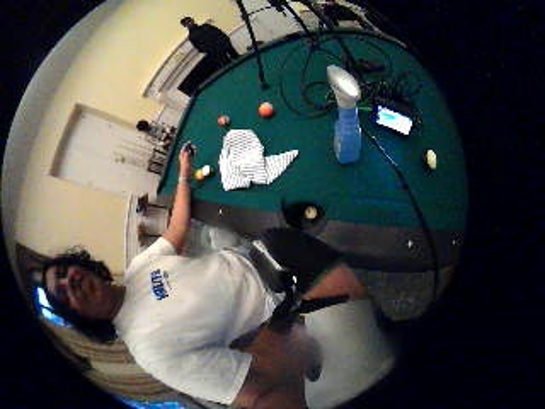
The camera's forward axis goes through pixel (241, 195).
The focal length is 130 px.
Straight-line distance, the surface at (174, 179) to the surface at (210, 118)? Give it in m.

0.517 m.

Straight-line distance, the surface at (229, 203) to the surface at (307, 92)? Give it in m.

0.556 m.

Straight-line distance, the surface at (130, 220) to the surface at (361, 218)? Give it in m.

3.028 m.

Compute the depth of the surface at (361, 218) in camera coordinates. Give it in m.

0.247 m.

